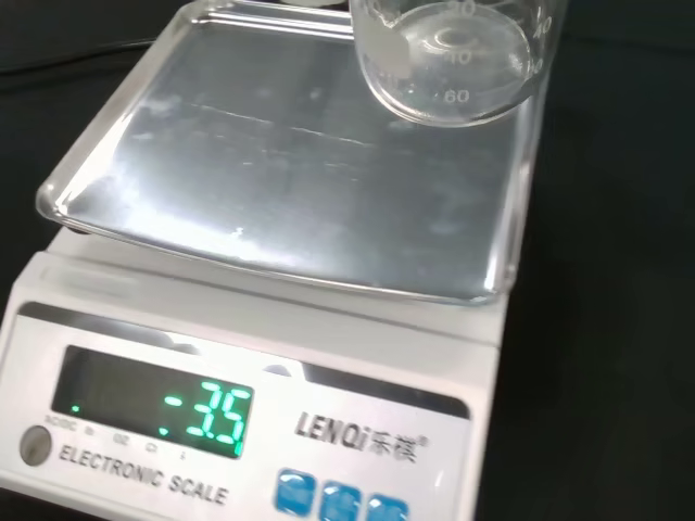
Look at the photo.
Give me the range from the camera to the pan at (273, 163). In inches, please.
around 11.1in
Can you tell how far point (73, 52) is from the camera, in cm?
around 43.0cm
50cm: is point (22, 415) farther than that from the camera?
no
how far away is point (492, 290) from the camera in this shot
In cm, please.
around 23.3cm
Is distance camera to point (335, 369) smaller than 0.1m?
no
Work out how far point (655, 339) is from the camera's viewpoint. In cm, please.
around 29.9cm
